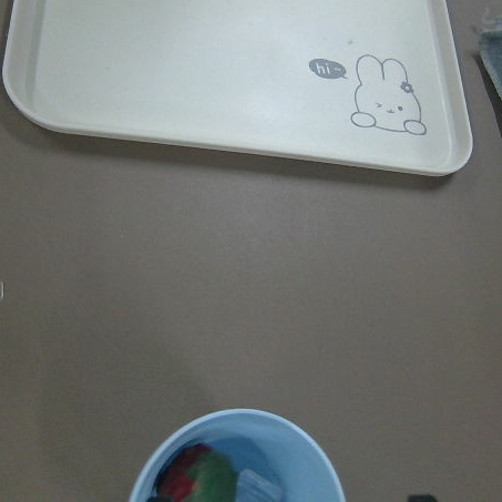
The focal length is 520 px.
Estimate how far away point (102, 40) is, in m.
0.32
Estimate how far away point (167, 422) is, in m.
0.26
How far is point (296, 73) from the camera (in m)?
0.35
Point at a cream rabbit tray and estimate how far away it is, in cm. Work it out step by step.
Position in the image: (313, 64)
Opposite edges: (2, 72), (458, 72)
Size in pixels = 458 - 2 = 456 px
True size ≈ 31.5 cm
Depth = focal length · true size / size in pixels = 520 · 31.5 / 456 = 35.9 cm
